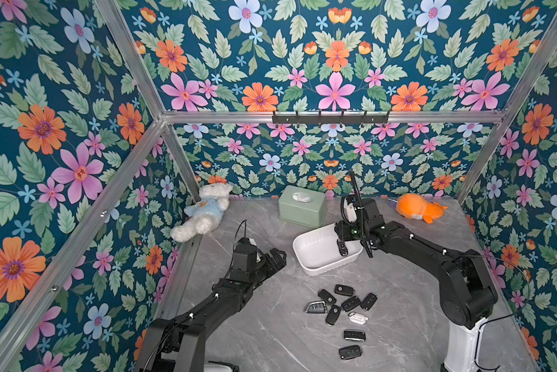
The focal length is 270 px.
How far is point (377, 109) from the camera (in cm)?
94.5
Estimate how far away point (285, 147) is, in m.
1.063
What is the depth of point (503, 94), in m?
0.902
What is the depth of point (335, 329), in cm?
86.7
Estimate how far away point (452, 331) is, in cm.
59.1
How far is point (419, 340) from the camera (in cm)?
84.8
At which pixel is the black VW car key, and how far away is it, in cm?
(332, 315), 88.8 cm
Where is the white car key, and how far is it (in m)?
(359, 319), 0.875 m
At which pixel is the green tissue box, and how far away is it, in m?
(298, 206), 1.086 m
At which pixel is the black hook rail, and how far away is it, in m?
(297, 118), 0.938 m
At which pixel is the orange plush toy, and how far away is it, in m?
(409, 205), 1.104 m
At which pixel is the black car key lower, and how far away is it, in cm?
(351, 334), 83.8 cm
